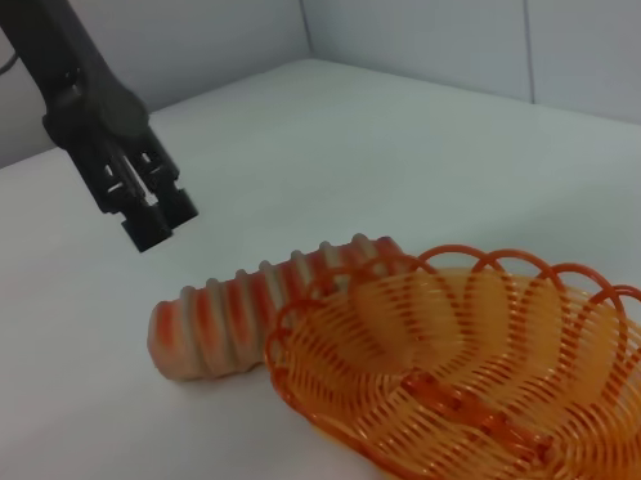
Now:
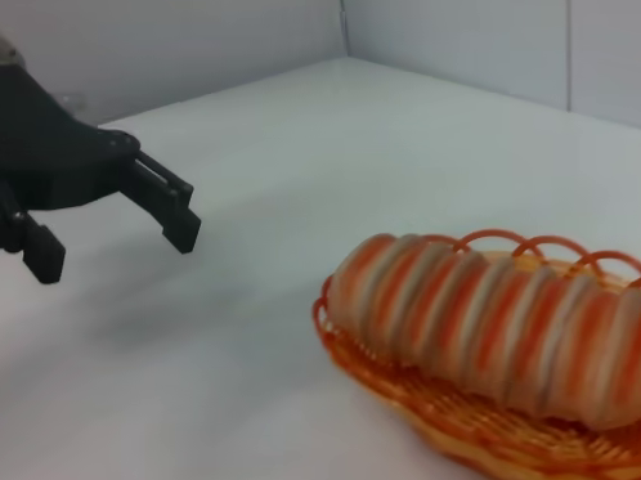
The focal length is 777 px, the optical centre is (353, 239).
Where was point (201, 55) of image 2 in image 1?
[161, 67]
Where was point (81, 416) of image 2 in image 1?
[33, 468]
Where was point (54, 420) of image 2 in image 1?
[5, 473]
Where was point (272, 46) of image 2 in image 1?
[234, 53]
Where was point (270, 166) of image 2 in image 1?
[233, 181]
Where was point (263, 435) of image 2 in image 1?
[220, 479]
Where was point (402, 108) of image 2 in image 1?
[366, 111]
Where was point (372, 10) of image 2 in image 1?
[333, 11]
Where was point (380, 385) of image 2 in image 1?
[331, 427]
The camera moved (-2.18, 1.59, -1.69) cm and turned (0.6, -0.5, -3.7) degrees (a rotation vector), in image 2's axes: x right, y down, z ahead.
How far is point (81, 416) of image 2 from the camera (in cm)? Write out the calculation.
In image 1: (33, 468)
Lens distortion: small
Without the rotation = (33, 468) rotated by (-0.6, 0.5, 3.7) degrees = (26, 455)
Shift in x = 26 − 81 = -55 px
Pixels from centre = 26 − 353 = -327 px
Depth = (focal length × move right − pixels from centre × move ahead) / shift = (777 × (-2.18) − (-327) × (-1.69)) / (-55) = (-1693.86 − 552.63) / (-55) = -2246.49 / (-55) = 40.8 cm
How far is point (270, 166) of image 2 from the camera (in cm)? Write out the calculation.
In image 1: (233, 181)
Lens distortion: small
Without the rotation = (233, 181) rotated by (-0.6, 0.5, 3.7) degrees = (244, 182)
Shift in x = 244 − 270 = -26 px
Pixels from centre = 244 − 353 = -109 px
Depth = (focal length × move right − pixels from centre × move ahead) / shift = (777 × (-2.18) − (-109) × (-1.69)) / (-26) = (-1693.86 − 184.21) / (-26) = -1878.07 / (-26) = 72.2 cm
